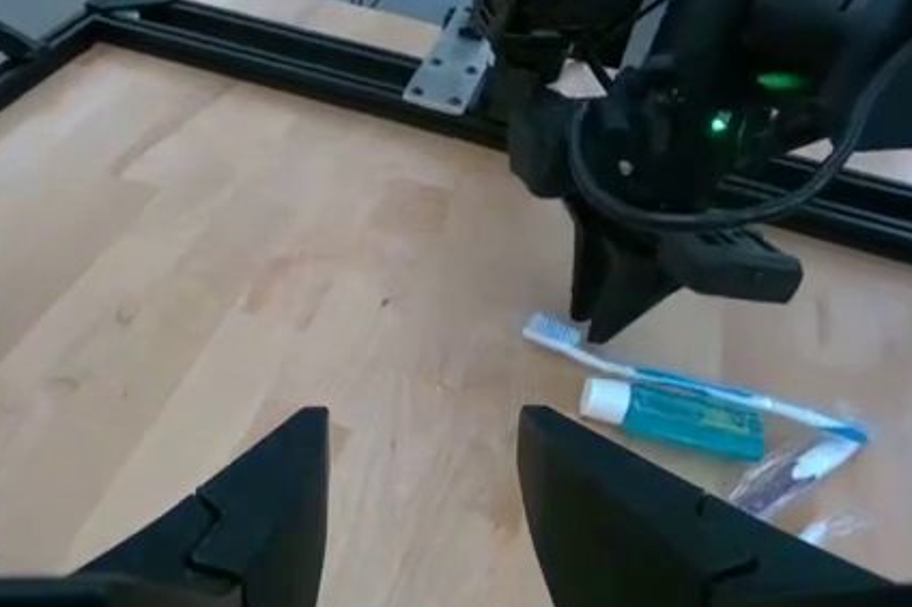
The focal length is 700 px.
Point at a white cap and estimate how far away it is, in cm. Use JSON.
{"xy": [605, 397], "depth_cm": 37.2}
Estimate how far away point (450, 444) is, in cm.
35.9
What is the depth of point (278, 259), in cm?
44.2
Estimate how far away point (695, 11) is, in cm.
30.0
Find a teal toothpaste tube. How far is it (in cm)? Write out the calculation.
Location: (663, 416)
Opposite edges: (581, 396), (762, 438)
Size in pixels = sqrt((762 - 581)**2 + (438 - 396)**2) = 186 px
True size ~ 9.3 cm
Distance from the camera = focal length * true size / size in pixels = 700 * 9.3 / 186 = 35.0 cm
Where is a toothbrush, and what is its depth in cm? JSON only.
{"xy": [549, 332], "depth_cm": 41.6}
